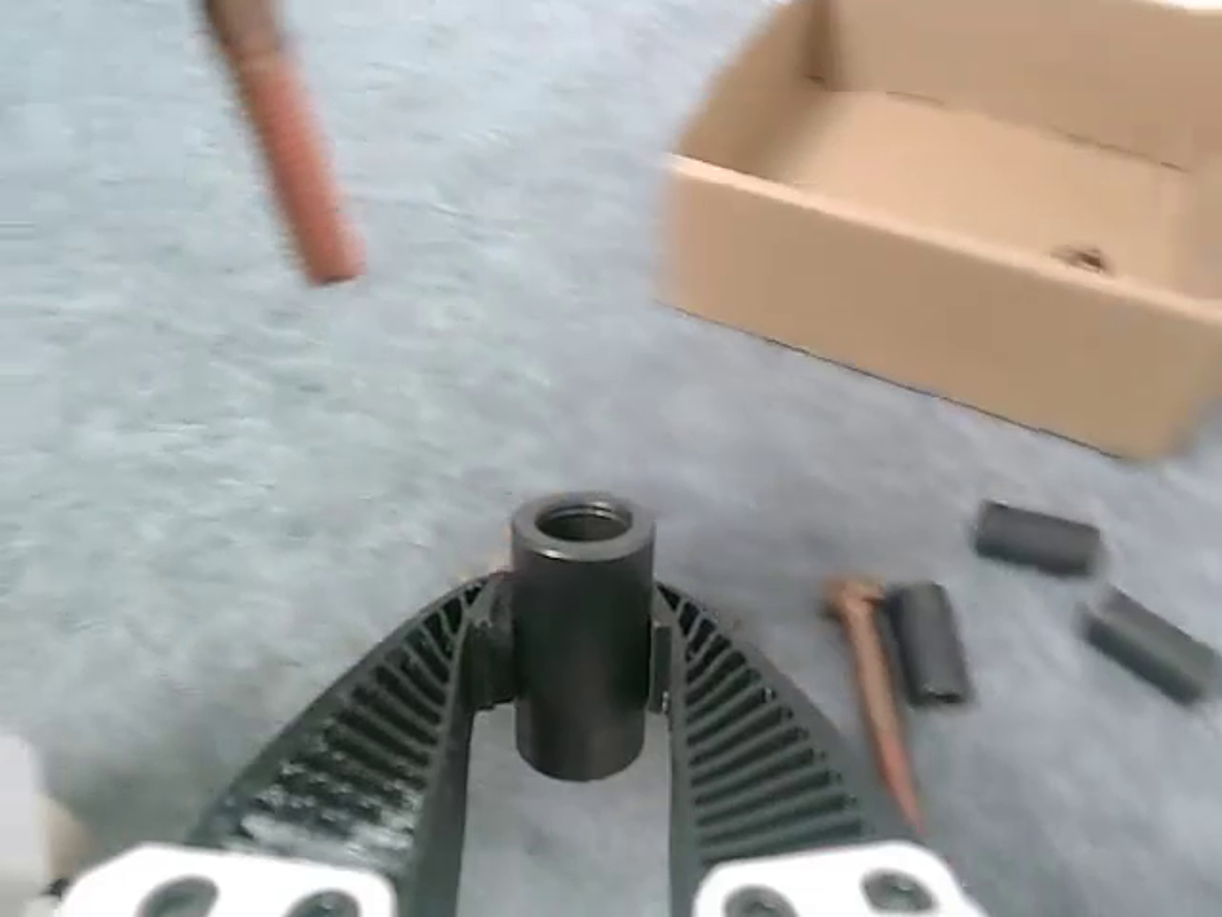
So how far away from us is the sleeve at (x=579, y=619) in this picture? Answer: 11.5 centimeters
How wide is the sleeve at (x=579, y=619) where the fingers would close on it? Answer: 2.0 centimeters
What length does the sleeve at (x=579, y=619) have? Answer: 4.2 centimeters
